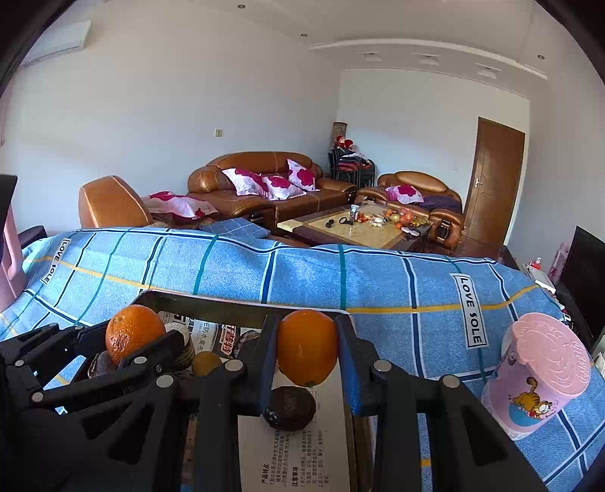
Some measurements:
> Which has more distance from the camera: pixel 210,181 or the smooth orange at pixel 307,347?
Between the smooth orange at pixel 307,347 and pixel 210,181, the one lying at greater depth is pixel 210,181.
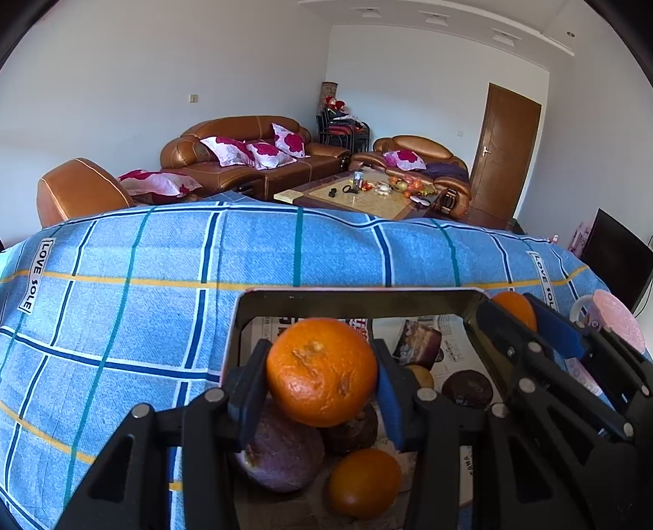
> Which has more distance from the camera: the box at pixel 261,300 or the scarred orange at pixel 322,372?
Between the scarred orange at pixel 322,372 and the box at pixel 261,300, the one lying at greater depth is the box.
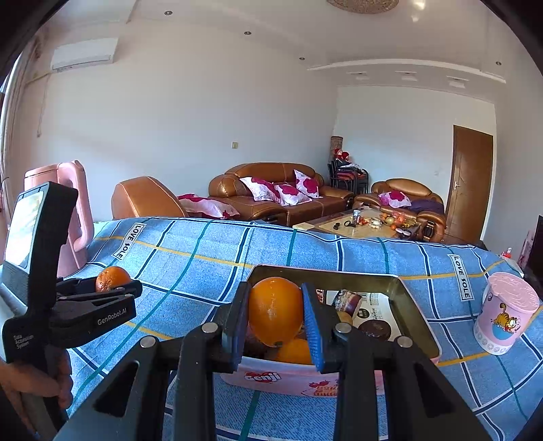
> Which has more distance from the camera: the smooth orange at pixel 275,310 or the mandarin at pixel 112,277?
Between the mandarin at pixel 112,277 and the smooth orange at pixel 275,310, the one lying at greater depth is the mandarin.
